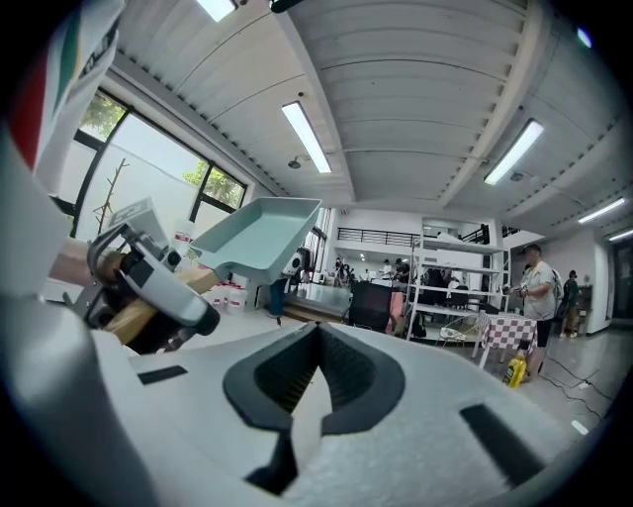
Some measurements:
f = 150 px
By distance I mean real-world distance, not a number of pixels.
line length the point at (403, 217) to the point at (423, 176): 3.89 metres
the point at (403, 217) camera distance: 5.74 metres
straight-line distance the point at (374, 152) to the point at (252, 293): 3.41 metres
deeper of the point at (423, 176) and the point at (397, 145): The point at (423, 176)
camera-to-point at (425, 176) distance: 2.22 metres
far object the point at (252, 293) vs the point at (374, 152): The point at (252, 293)
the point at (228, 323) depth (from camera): 2.11 metres
